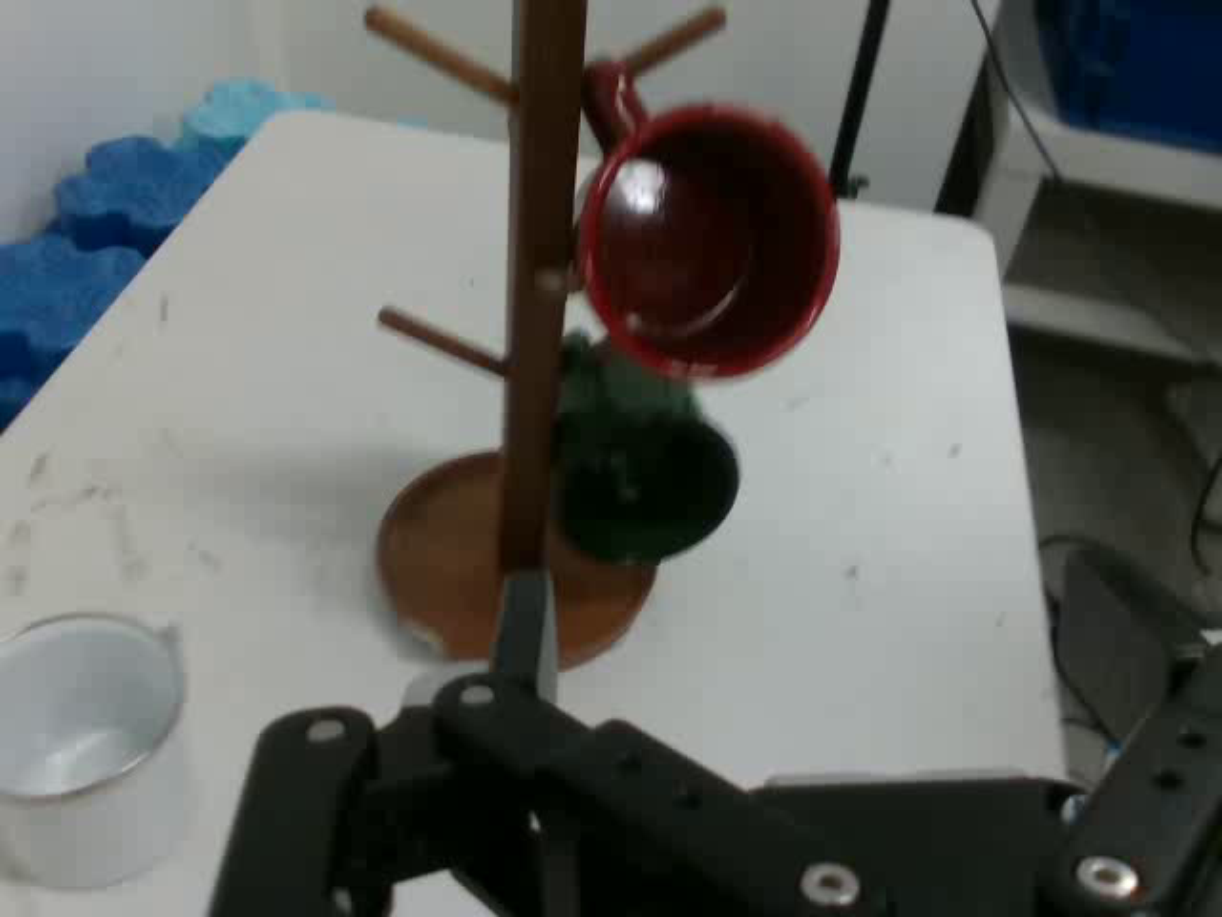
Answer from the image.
Quick check: width of the red mug at x=711, y=224? Answer: ~9.3 cm.
what is distance between the red mug at x=711, y=224 and the white mug at x=90, y=682 Answer: ~31.8 cm.
Can you tell how far the white mug at x=90, y=682 is from the camera? Answer: ~48.5 cm.
Estimate depth: the wooden peg at x=409, y=39. Answer: ~38.9 cm.
